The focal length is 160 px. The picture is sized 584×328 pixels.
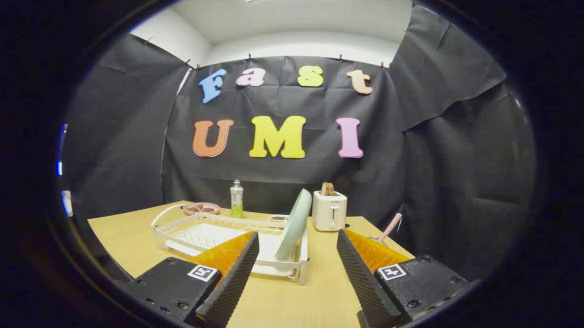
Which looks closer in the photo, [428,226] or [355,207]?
[428,226]

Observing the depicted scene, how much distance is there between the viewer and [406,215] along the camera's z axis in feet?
2.534

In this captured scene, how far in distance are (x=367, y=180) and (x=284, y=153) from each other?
0.559m

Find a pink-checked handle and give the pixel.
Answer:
[392,226]

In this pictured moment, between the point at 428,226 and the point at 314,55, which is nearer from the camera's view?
the point at 428,226

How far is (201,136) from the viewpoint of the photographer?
0.976 meters

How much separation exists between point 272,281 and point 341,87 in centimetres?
130.3

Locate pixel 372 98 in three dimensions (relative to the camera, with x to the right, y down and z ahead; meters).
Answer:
(0.592, -0.574, 0.997)

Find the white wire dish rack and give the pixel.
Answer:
[210,231]

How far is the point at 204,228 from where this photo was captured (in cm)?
47.1

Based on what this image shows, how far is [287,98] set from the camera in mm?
1033

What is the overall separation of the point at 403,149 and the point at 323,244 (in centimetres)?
91.4

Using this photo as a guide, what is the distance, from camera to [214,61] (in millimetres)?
1046

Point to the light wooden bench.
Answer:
[280,305]

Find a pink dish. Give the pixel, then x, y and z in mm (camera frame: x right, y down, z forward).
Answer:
[201, 208], at (-480, 262, 724)

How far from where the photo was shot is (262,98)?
1024mm

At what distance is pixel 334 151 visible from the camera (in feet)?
3.194

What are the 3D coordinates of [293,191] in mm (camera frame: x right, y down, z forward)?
(10, 190, 943)

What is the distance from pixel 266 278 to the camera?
24.6cm

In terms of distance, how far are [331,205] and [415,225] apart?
1.958 feet

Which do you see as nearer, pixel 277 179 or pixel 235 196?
pixel 235 196
